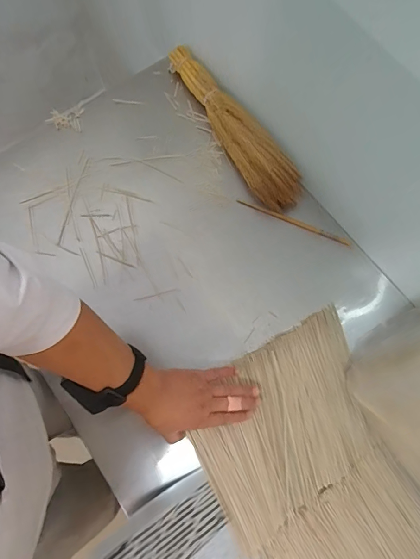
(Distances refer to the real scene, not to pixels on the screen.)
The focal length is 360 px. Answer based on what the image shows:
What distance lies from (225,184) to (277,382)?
385mm

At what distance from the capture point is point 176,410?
512 millimetres

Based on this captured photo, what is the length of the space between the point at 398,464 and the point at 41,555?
22.36 inches

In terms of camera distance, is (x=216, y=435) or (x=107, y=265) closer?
(x=216, y=435)

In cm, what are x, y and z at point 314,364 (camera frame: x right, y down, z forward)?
(17.8, 14.6, 62.1)

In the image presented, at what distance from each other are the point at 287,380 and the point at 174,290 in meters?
0.252

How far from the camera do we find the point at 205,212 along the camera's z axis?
2.309ft

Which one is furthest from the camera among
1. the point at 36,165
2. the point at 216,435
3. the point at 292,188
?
the point at 36,165

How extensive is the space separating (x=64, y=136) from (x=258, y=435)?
698mm

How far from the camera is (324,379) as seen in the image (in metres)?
0.617

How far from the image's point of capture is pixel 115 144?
0.755m

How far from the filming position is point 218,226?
69.1 centimetres

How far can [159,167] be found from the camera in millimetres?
742

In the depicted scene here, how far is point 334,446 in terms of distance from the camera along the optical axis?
1.948 feet

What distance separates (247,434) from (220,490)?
0.308 feet

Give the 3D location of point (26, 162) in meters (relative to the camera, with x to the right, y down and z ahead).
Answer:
(-0.378, -0.240, 0.749)

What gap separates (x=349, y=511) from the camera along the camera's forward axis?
0.558 meters

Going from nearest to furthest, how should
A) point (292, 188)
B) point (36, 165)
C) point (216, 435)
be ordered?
point (216, 435)
point (292, 188)
point (36, 165)

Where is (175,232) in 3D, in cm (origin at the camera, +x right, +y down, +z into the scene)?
(-6.6, -8.8, 69.1)

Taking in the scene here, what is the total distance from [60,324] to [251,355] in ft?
1.186

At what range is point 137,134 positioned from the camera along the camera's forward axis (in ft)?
2.509

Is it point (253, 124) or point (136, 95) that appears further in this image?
point (136, 95)
